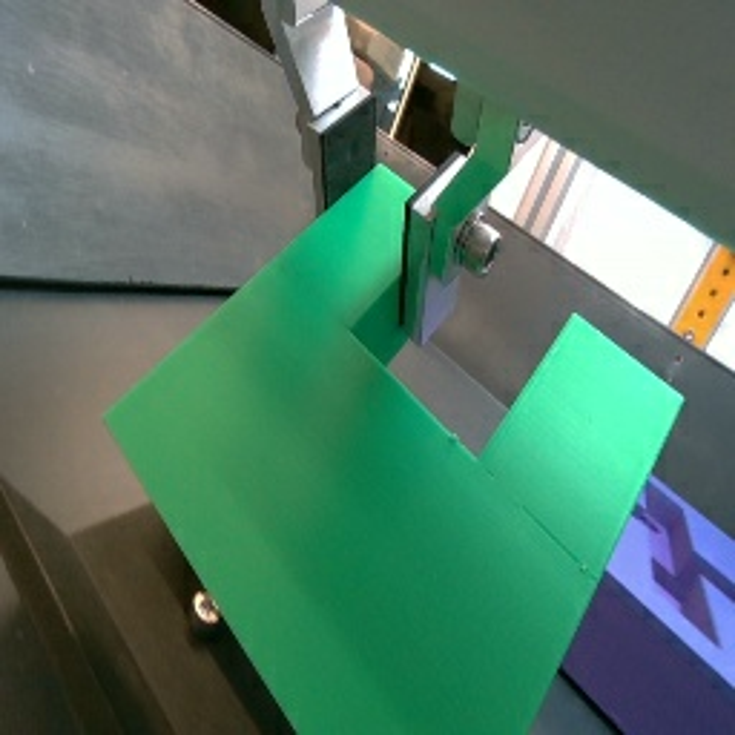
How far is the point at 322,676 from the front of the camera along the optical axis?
0.270ft

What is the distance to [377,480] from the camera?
0.324ft

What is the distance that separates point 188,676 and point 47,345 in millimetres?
163

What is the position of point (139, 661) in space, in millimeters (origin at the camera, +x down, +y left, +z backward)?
(70, 69, -140)

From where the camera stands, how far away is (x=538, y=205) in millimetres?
585

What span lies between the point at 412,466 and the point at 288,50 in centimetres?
8.7

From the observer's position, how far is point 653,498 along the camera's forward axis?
0.390 m

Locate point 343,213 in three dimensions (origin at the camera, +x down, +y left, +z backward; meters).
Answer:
(-0.035, 0.005, -0.137)

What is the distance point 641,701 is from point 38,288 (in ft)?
1.217

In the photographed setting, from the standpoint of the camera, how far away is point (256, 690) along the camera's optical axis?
151mm

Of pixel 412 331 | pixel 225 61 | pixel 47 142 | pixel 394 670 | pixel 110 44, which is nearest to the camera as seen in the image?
pixel 394 670

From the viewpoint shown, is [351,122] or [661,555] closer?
[351,122]

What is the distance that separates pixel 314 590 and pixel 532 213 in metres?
0.584

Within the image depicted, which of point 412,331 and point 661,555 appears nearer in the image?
point 412,331

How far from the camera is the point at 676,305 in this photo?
54.1 centimetres

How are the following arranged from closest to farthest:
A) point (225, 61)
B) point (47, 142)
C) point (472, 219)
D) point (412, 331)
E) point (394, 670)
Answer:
1. point (394, 670)
2. point (472, 219)
3. point (412, 331)
4. point (47, 142)
5. point (225, 61)

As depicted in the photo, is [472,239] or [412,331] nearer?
[472,239]

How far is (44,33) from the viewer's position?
0.935 feet

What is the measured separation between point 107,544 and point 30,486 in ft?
0.130

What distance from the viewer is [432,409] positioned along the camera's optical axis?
0.423m

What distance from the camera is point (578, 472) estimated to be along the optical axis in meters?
0.099

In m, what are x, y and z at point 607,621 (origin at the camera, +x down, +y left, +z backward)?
(0.098, -0.127, -0.227)

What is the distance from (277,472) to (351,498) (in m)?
0.017
